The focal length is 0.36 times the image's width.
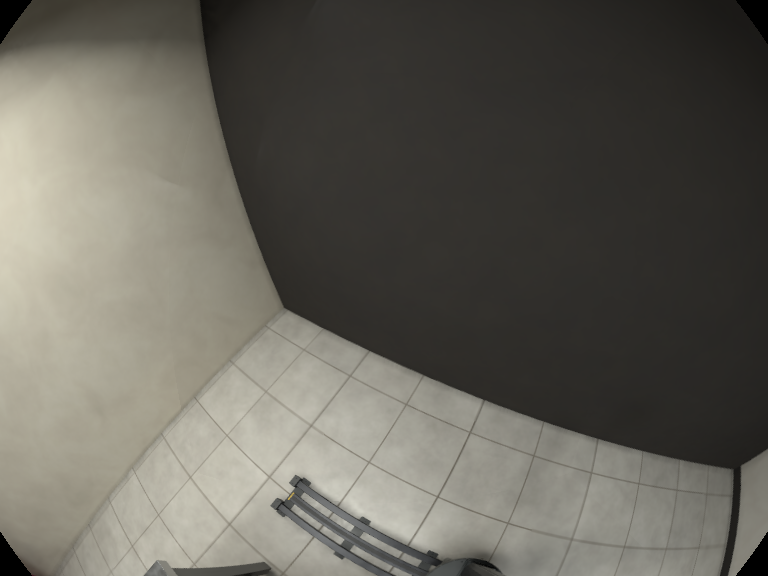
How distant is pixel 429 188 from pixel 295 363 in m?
1.605

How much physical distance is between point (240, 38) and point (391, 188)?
3.810ft

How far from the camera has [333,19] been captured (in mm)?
645

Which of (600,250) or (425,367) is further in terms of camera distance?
(425,367)

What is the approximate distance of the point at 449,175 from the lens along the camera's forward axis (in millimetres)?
877

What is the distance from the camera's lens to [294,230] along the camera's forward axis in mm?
1565

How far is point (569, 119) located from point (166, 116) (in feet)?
6.145

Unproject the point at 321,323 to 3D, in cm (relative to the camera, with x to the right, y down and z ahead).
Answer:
(-50.3, 28.6, 215.4)

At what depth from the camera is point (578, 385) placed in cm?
109.9

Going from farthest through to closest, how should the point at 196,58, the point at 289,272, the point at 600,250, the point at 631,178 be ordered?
1. the point at 289,272
2. the point at 196,58
3. the point at 600,250
4. the point at 631,178

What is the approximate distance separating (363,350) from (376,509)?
1137 mm

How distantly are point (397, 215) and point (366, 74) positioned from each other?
583 millimetres

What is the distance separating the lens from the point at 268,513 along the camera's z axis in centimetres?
111.7

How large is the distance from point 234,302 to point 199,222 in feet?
2.278

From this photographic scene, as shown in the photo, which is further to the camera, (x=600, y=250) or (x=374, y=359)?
(x=374, y=359)

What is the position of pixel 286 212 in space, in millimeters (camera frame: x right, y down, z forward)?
(-573, -443, 1499)

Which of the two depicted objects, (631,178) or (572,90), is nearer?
(572,90)

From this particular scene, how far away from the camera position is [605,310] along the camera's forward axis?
0.815m

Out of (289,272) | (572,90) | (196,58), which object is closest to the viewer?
(572,90)

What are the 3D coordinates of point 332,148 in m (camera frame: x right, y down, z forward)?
(-0.220, -0.596, 1.052)

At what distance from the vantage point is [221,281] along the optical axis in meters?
1.740

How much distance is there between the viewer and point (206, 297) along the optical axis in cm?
165.7

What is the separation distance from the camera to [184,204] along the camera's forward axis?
131.5 centimetres
